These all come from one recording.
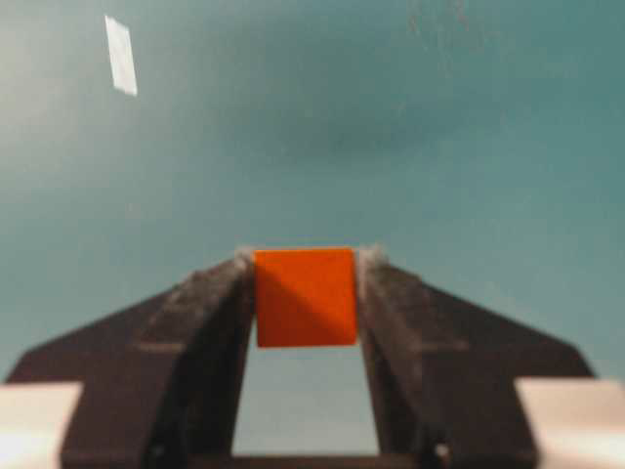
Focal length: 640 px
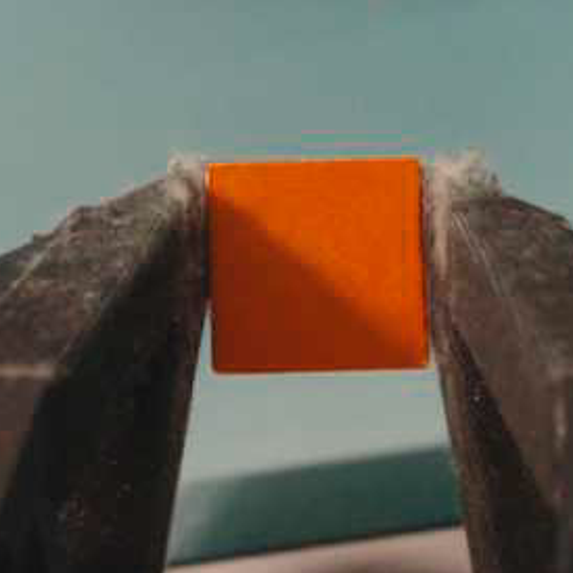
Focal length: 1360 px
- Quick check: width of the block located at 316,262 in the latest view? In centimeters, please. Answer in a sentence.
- For the block located at 316,262 in the latest view, the width is 2.4 centimetres.
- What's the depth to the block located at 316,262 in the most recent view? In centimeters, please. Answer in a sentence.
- Measured from the camera, the block located at 316,262 in the most recent view is 15.4 centimetres away.
